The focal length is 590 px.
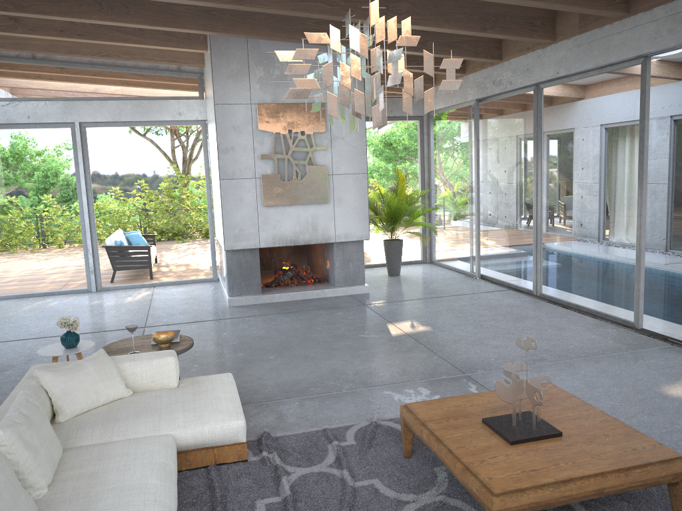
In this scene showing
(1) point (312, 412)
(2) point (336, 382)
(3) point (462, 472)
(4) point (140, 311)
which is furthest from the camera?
(4) point (140, 311)

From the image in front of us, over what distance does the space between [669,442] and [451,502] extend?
158 centimetres

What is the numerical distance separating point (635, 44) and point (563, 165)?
173cm

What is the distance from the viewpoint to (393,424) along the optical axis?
408 cm

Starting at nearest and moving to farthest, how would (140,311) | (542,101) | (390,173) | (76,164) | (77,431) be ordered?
(77,431)
(542,101)
(140,311)
(76,164)
(390,173)

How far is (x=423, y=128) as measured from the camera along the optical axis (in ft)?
34.9

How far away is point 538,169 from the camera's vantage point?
7.60 metres

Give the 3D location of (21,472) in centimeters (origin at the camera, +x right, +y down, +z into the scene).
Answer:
(-145, 98, 268)

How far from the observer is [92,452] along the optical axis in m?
3.15

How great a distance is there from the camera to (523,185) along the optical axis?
797 cm

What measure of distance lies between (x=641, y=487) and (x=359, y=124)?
6.26 m

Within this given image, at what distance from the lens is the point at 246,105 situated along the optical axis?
7.74 m

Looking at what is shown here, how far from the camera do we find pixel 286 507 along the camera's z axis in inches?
121

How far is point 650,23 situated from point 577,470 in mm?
4564

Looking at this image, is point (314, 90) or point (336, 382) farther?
point (336, 382)

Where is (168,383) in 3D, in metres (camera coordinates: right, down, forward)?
(-1.22, 0.91, 4.17)

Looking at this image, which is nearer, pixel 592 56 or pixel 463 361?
pixel 463 361

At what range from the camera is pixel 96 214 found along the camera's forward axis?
30.9 ft

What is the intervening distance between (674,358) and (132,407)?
14.7ft

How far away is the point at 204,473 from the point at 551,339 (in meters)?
3.79

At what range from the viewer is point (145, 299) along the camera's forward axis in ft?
28.6

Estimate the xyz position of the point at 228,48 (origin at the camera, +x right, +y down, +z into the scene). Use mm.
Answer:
(-1451, -2658, 7590)

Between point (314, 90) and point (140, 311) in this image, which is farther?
point (140, 311)
